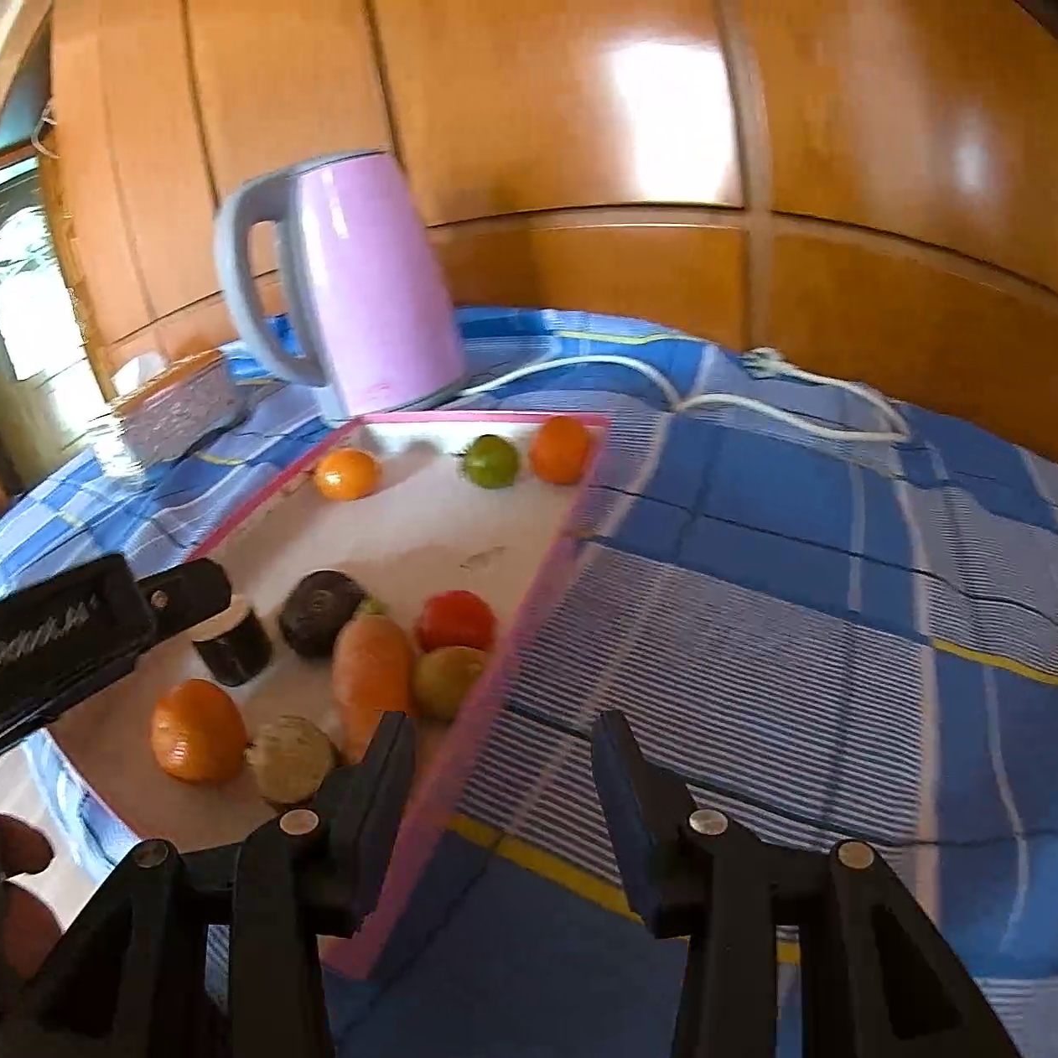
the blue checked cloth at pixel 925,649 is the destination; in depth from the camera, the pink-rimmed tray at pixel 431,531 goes closer
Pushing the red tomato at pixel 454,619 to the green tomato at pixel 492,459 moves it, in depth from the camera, farther
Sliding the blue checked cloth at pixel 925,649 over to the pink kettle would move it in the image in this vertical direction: up.
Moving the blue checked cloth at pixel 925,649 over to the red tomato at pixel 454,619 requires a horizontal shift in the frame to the left.
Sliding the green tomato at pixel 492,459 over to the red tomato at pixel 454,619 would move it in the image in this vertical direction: down.
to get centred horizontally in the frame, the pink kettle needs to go right.
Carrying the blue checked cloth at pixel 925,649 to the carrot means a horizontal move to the left in the frame.
